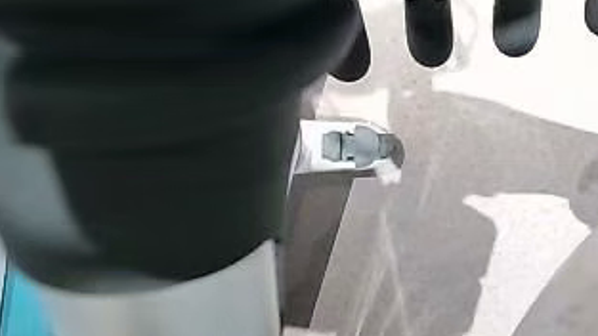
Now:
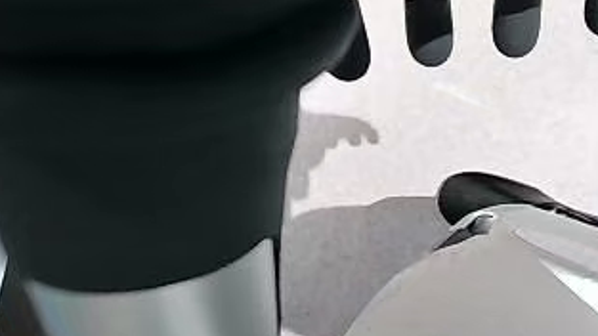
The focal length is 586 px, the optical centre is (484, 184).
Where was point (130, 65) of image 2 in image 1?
on the gripper
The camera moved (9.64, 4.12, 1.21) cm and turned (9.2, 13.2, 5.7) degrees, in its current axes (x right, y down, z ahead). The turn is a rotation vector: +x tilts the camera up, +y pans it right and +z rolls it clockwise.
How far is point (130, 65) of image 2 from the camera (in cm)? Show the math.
Same point in image 1: it moves with the camera, so can't triangulate
Depth by eye ≈ 4.7 cm
